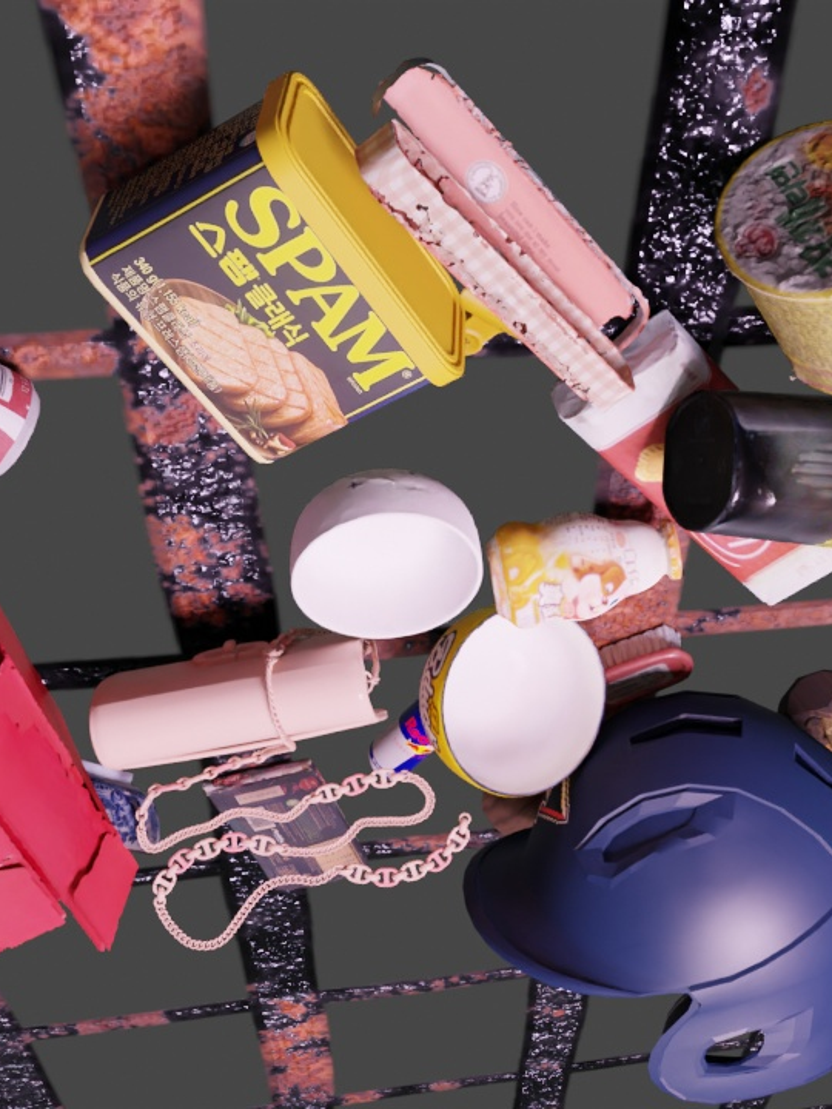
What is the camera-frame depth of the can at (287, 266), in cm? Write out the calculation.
Edges: (176, 150), (377, 409)
Real span across the view: about 14.2 cm
Span in pixels = sqrt((377 - 176)^2 + (409 - 150)^2) = 328 px
Focal length: about 1410 px
Depth = focal length * real span / span in pixels = 1410 * 14.2 / 328 = 61.0 cm
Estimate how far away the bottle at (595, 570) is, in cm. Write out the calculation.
Edges: (491, 578), (680, 555)
Real span across the view: about 11.0 cm
Span in pixels = sqrt((680 - 491)^2 + (578 - 555)^2) = 190 px
Depth = focal length * real span / span in pixels = 1410 * 11.0 / 190 = 81.6 cm
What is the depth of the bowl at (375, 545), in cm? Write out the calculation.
Edges: (290, 555), (483, 555)
Real span across the view: about 10.6 cm
Span in pixels = 483 - 290 = 193 px
Depth = focal length * real span / span in pixels = 1410 * 10.6 / 193 = 77.4 cm
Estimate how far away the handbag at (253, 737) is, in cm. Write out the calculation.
Edges: (159, 919), (469, 813)
Real span across the view: about 19.1 cm
Span in pixels = sqrt((469 - 159)^2 + (919 - 813)^2) = 328 px
Depth = focal length * real span / span in pixels = 1410 * 19.1 / 328 = 82.1 cm
